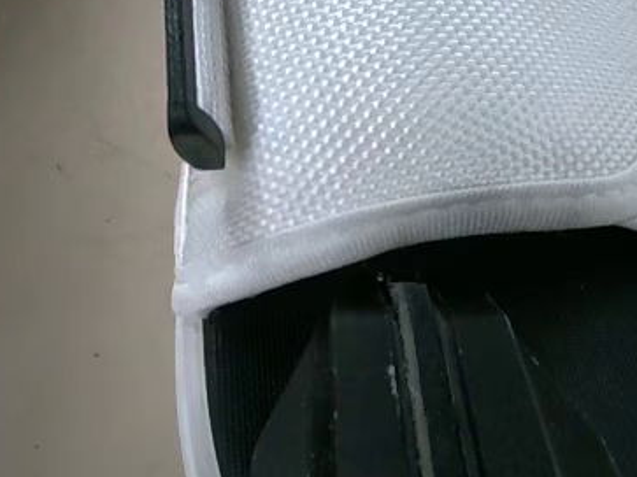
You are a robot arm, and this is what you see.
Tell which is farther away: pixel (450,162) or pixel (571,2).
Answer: pixel (571,2)
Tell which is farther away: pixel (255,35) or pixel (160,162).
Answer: pixel (160,162)
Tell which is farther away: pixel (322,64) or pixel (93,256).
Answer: pixel (93,256)
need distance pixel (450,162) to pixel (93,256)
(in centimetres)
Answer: 6.7 centimetres
